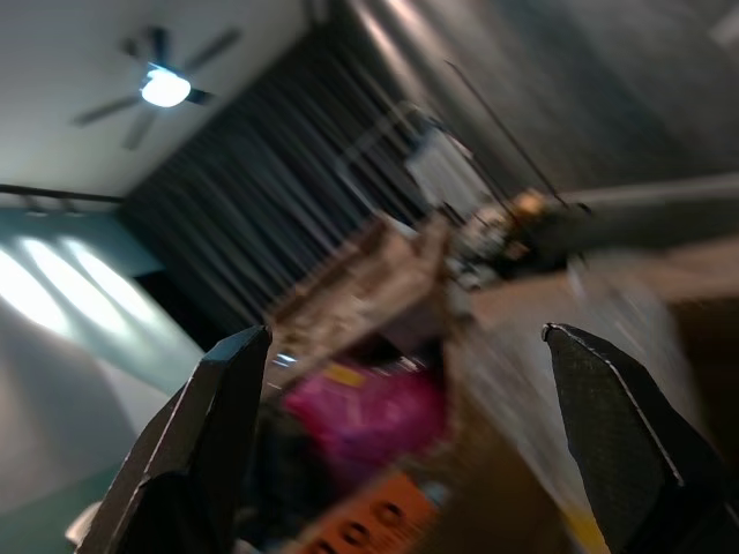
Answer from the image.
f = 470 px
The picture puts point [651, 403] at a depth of 0.075 m.
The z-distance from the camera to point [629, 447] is 0.076 m.
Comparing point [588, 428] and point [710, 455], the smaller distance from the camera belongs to point [710, 455].
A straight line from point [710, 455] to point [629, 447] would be 0.011 m long.
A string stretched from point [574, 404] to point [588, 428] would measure 0.007 m.
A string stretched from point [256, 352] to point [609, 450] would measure 0.069 m.
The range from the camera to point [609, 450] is 0.083 m.
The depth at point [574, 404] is 0.098 m.
